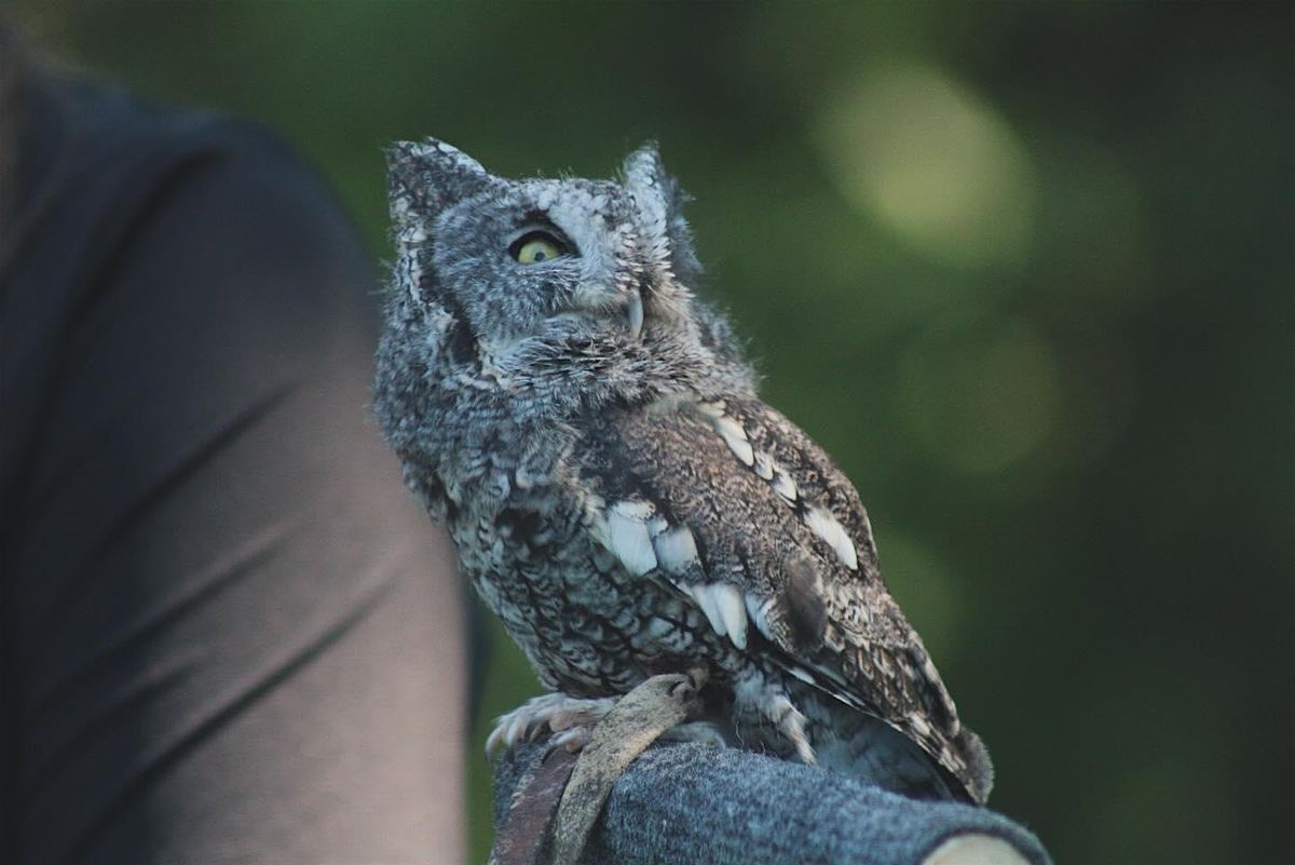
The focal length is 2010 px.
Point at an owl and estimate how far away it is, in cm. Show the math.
Pixel: (640, 476)
Edges: (391, 150), (935, 798)
Apparent size = √((935 − 391)² + (798 − 150)²) = 846 px
Actual size ≈ 20.0 cm
Distance = focal length × actual size ÷ apparent size = 2010 × 20.0 ÷ 846 = 47.5 cm
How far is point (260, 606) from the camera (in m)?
0.665
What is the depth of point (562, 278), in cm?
46.4
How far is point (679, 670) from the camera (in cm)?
47.6
